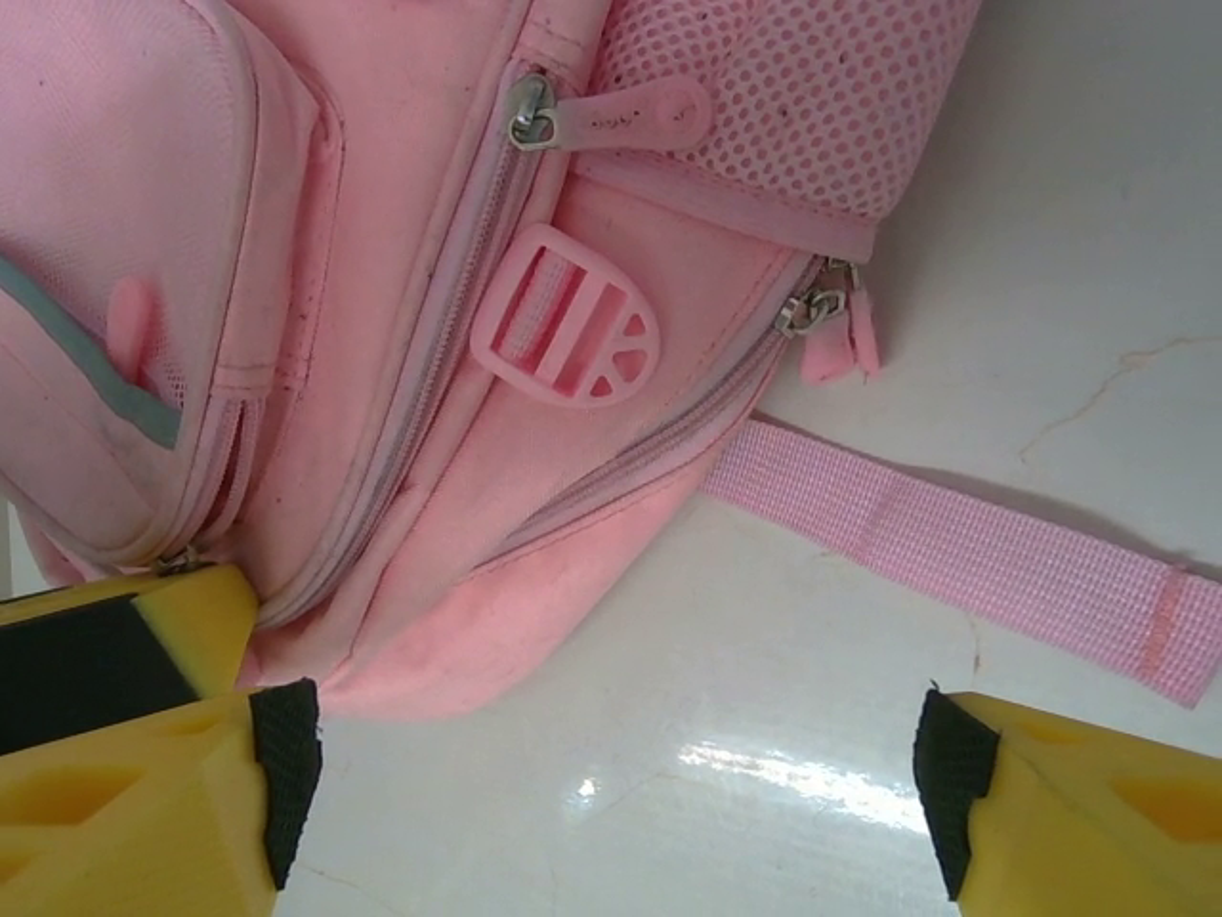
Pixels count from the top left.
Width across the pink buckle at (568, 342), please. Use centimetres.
about 3.8 centimetres
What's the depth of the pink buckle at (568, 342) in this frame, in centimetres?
about 16.0 centimetres
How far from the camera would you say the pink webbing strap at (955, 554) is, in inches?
about 7.0 inches
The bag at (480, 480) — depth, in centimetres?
about 17.9 centimetres
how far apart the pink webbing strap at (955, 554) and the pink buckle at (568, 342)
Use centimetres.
about 10.5 centimetres
